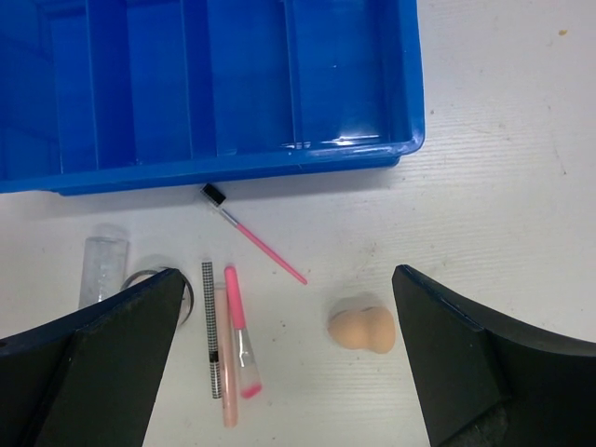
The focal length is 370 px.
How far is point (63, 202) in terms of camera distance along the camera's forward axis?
36.8 cm

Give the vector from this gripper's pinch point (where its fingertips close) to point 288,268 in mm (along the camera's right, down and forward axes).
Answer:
(-6, 20, 192)

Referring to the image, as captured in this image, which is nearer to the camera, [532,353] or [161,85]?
[532,353]

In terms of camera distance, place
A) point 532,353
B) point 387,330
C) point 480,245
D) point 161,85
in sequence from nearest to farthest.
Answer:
point 532,353 < point 387,330 < point 480,245 < point 161,85

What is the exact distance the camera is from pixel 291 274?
342 mm

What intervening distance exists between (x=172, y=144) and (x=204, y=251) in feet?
0.35

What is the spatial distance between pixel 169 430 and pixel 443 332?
0.35 m

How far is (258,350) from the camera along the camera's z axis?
0.35 metres

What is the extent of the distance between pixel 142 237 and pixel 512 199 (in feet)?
1.13

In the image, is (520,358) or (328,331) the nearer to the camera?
(520,358)

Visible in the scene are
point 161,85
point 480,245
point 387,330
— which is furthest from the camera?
point 161,85

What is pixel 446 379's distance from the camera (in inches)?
3.81

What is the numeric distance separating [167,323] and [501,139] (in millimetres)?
314

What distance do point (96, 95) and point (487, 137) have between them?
33.9cm

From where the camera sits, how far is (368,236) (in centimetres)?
33.4

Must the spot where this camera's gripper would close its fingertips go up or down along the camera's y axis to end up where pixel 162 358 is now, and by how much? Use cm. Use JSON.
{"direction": "down", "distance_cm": 2.7}

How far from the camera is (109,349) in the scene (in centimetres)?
9.3

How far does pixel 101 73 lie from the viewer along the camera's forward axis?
0.31 meters

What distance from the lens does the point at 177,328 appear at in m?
0.35

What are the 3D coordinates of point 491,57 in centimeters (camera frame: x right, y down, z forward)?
(16.9, -14.9, 32.1)

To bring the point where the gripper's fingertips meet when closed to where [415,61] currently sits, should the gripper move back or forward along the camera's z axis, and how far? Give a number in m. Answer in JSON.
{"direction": "forward", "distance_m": 0.098}

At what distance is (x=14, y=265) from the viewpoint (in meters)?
0.37

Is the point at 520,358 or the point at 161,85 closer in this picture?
the point at 520,358

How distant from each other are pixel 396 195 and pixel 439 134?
66mm

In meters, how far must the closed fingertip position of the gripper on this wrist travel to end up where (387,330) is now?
0.18

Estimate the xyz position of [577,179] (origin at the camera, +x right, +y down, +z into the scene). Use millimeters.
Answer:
(240, -40, 313)

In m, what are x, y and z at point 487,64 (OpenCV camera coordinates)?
(0.166, -0.143, 0.322)
